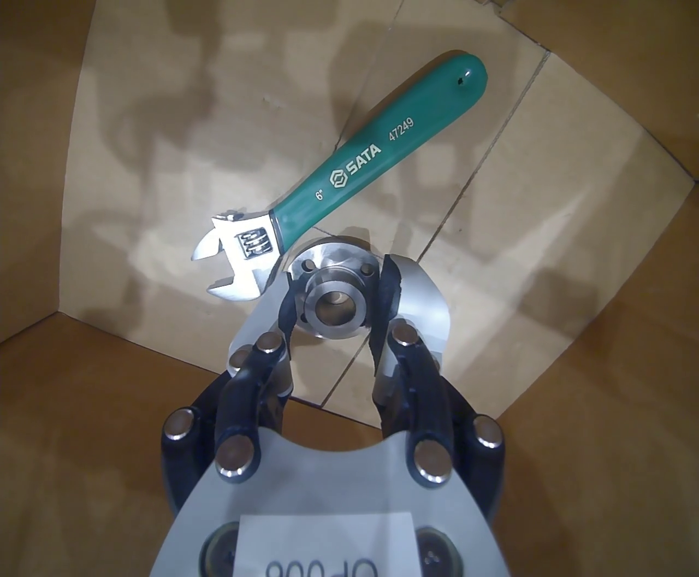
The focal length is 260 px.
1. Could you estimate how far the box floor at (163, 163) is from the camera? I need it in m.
0.118 m
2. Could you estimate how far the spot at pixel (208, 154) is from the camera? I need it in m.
0.117 m
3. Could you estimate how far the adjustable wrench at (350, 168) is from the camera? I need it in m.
0.113 m
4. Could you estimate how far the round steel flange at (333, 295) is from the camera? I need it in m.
0.122 m
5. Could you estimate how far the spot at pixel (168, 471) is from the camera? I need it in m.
0.061 m
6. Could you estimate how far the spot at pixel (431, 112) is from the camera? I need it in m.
0.105 m
